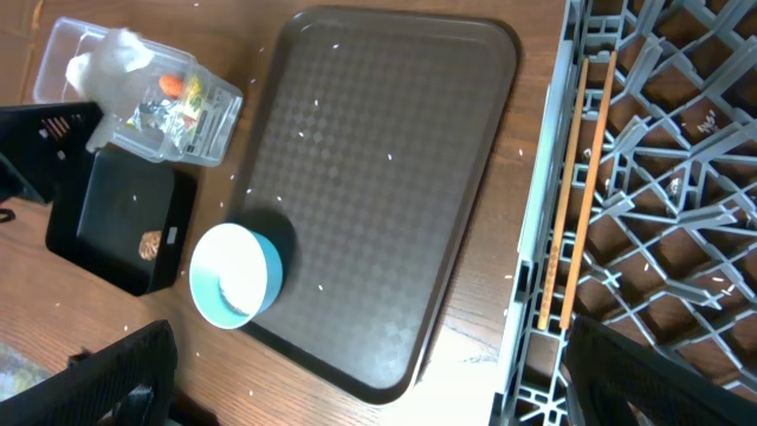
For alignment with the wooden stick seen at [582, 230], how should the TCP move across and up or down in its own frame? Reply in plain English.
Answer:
In the tool frame, pointing the fingers straight at the wooden stick seen at [582, 230] calls for a shift of 172 millimetres right and 76 millimetres down.
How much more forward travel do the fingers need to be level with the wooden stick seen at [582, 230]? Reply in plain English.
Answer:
The along-axis distance from the fingertips to the wooden stick seen at [582, 230] works out to 214 millimetres.
